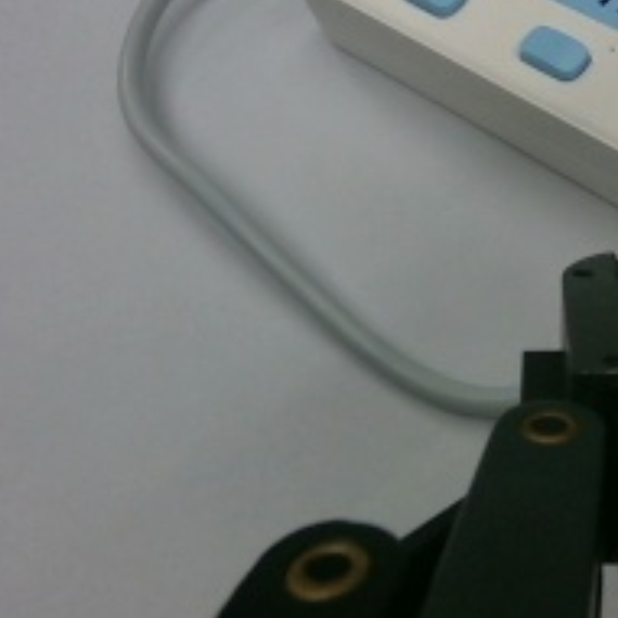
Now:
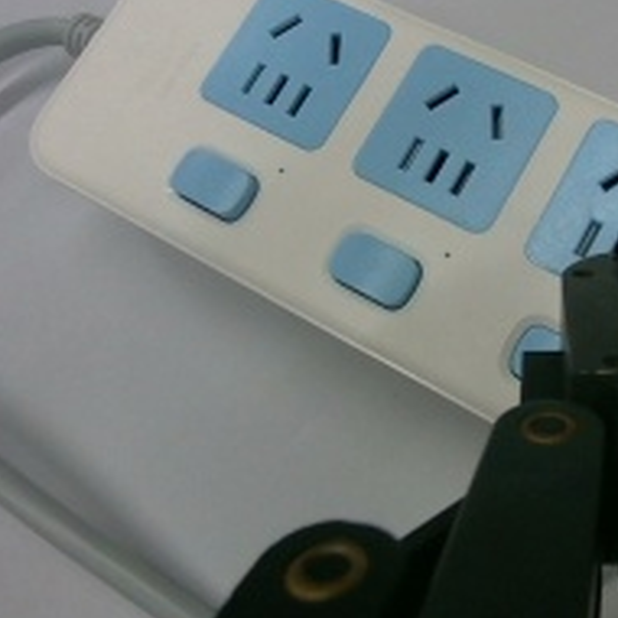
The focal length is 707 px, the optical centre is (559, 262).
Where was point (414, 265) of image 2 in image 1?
[585, 54]
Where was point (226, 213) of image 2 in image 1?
[441, 11]
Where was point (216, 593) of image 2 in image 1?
[367, 317]
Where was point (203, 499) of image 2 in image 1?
[366, 247]
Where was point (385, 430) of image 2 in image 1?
[526, 212]
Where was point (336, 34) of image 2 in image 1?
out of view
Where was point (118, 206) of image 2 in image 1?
[357, 1]
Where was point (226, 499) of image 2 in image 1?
[386, 249]
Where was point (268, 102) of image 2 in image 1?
out of view
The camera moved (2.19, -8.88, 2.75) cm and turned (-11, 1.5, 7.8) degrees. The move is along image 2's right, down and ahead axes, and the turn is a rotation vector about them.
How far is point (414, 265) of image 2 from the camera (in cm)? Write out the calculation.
In image 1: (585, 54)
Lens distortion: small
With the camera's turn undone = (585, 54) rotated by (11, -1.5, -7.8) degrees = (527, -104)
Shift in y = -104 - 265 = -369 px
Pixels from centre = -104 - 262 = -366 px
Depth = (focal length * move down - pixels from centre * move ahead) / shift = (707 * (-8.88) - (-366) * 2.75) / (-369) = (-6278.16 - (-1006.5)) / (-369) = -5271.66 / (-369) = 14.3 cm
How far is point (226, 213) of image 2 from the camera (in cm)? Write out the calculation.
In image 1: (441, 11)
Lens distortion: small
With the camera's turn undone = (441, 11) rotated by (11, -1.5, -7.8) degrees = (364, -134)
Shift in y = -134 - 213 = -347 px
Pixels from centre = -134 - 262 = -396 px
Depth = (focal length * move down - pixels from centre * move ahead) / shift = (707 * (-8.88) - (-396) * 2.75) / (-347) = (-6278.16 - (-1089)) / (-347) = -5189.16 / (-347) = 15.0 cm
